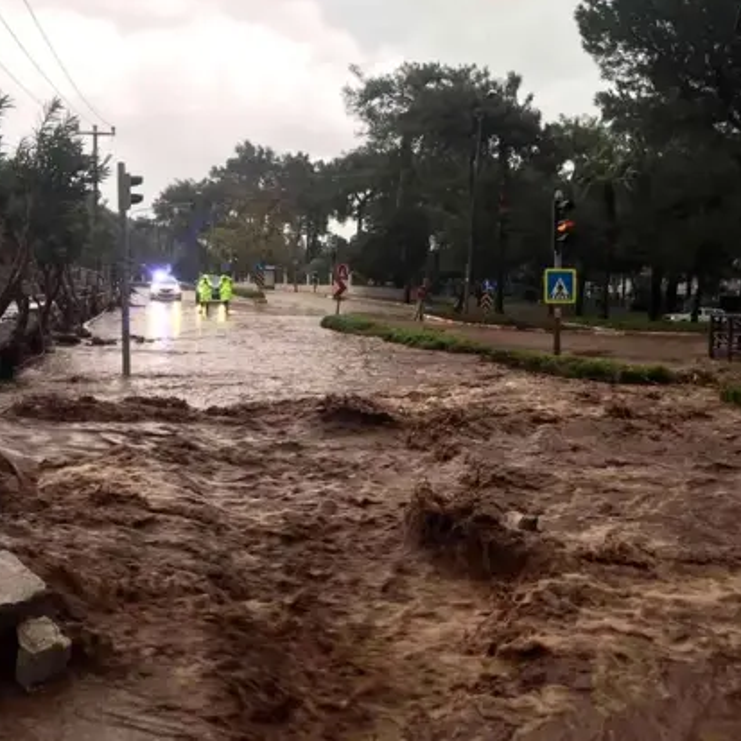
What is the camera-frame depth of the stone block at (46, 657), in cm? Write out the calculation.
Opposite edges: (41, 615), (41, 685)
Real span across the view ≈ 30.1 cm
Span in the image = 685 - 615 = 70 px
Focal length ≈ 940 px
Distance = focal length * real span / span in the image = 940 * 30.1 / 70 = 404.2 cm
